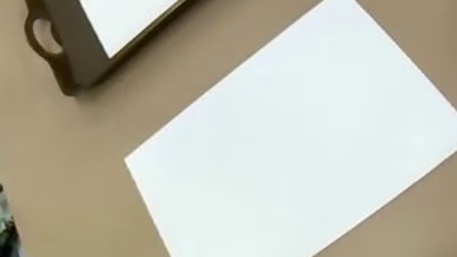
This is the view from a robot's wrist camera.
**Question:** From where the camera stands, is the dark brown handled tray @ (80, 63) or the paper @ (326, 123) closer?
(a) the dark brown handled tray
(b) the paper
**Answer:** b

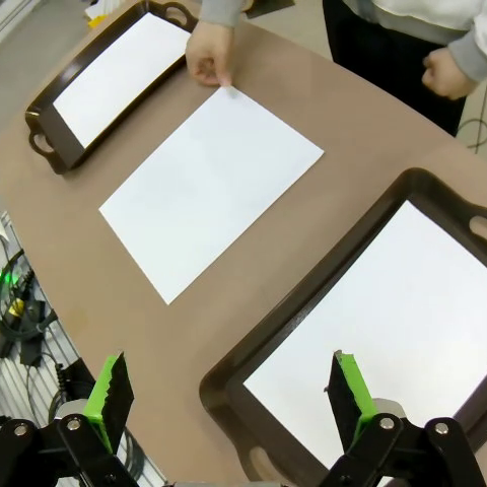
**Question:** From where the camera stands, is the dark brown handled tray @ (51, 139) or the paper @ (233, 156) closer?
(a) the paper
(b) the dark brown handled tray
**Answer:** a

